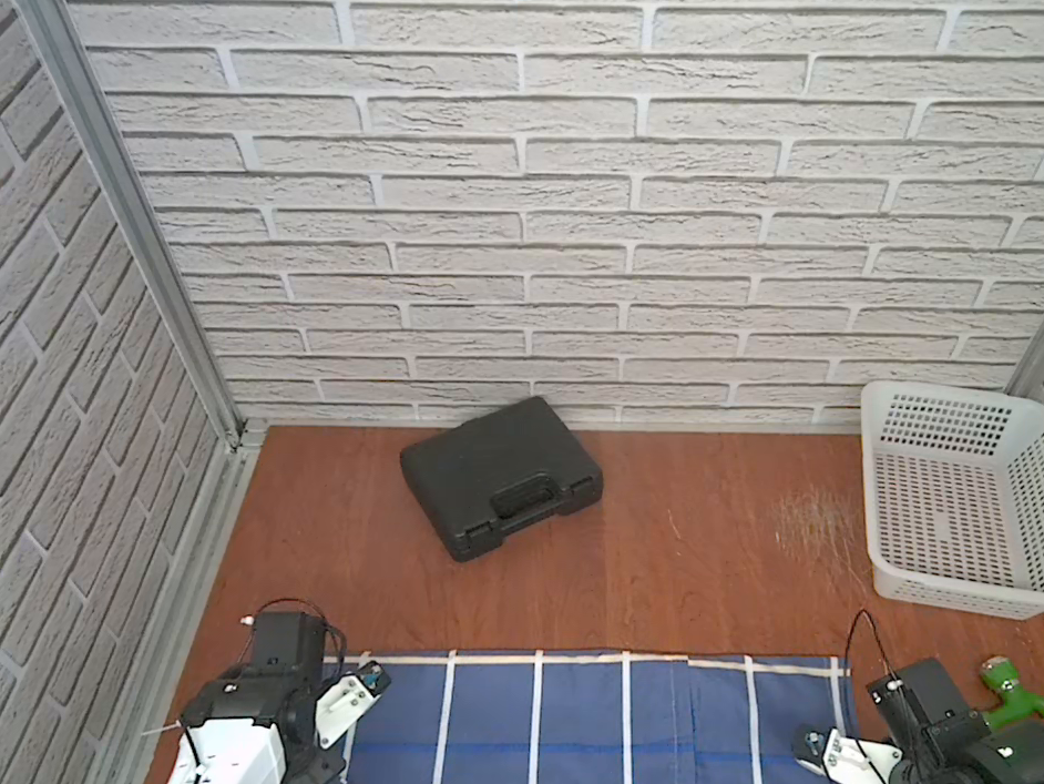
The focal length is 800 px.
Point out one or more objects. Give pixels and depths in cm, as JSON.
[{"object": "blue checked pillowcase", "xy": [563, 736], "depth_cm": 92.2}, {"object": "black plastic tool case", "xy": [497, 472], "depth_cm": 113.2}]
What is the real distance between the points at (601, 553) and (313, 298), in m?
0.524
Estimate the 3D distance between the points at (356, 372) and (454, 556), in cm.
33.4
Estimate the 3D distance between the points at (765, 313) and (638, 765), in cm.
63.0
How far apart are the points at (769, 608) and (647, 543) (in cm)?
18.5
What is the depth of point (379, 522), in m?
1.116
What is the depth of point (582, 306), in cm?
110.7
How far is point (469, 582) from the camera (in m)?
1.059
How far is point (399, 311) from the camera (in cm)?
111.1
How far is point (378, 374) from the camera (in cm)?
118.8
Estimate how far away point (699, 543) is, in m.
1.098
